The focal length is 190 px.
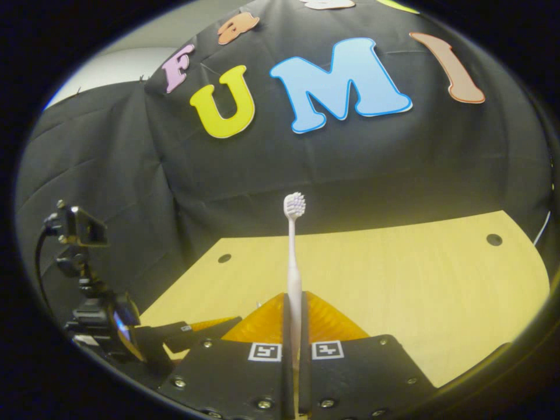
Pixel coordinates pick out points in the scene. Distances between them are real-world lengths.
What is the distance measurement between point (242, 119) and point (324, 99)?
0.312 meters

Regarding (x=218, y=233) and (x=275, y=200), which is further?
(x=218, y=233)

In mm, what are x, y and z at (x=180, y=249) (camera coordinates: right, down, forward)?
(-610, 268, 1002)

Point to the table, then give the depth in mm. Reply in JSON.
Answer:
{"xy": [416, 291], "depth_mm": 275}

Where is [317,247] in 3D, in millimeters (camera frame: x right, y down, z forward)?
(117, 131, 566)

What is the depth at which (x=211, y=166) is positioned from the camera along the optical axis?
30.09 inches

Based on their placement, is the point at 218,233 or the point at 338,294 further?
the point at 218,233

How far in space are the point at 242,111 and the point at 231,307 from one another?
27.81 inches

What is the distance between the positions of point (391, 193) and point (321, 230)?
0.958 feet

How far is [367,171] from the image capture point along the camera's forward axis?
47.8cm

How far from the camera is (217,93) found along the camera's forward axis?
0.588 m

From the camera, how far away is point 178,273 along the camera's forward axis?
0.949m

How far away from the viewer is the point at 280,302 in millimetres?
121

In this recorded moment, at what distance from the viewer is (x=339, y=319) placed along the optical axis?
0.296ft

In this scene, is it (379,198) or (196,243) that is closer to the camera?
(379,198)

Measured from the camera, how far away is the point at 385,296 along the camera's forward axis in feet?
0.994

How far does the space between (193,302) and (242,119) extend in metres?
0.702

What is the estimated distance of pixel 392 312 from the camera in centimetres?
25.9

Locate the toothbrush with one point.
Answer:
[293, 251]
